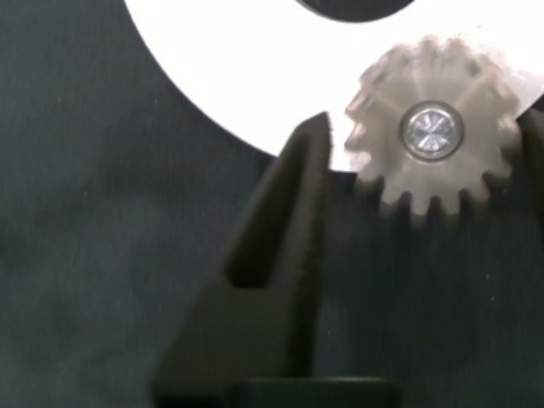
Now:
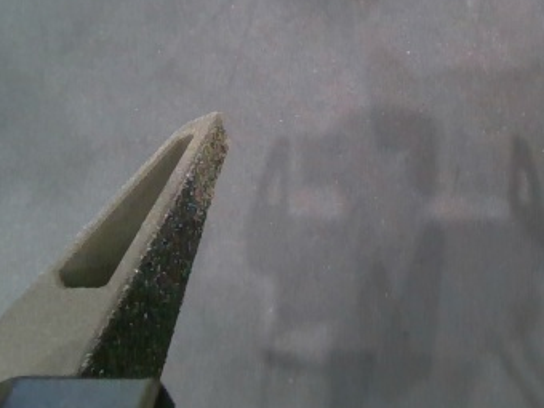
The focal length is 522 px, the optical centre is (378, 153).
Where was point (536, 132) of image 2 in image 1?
out of view
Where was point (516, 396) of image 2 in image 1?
out of view
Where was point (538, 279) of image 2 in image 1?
out of view
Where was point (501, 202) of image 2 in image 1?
out of view
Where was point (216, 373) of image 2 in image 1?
out of view
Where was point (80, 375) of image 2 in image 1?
on the gripper
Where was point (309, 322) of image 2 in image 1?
out of view
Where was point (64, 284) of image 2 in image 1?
on the gripper
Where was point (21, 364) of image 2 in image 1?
on the gripper
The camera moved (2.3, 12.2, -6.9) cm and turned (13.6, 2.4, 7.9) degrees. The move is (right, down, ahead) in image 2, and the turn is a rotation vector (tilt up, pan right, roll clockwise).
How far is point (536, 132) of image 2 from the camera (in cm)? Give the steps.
Match in image 1: out of view, so can't triangulate
Estimated depth ≈ 22.7 cm
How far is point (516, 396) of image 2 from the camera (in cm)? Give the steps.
Match in image 1: out of view, so can't triangulate
Estimated depth ≈ 23.3 cm
